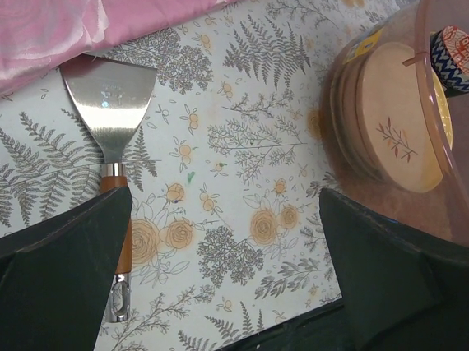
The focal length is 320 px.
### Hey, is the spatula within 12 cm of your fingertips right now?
no

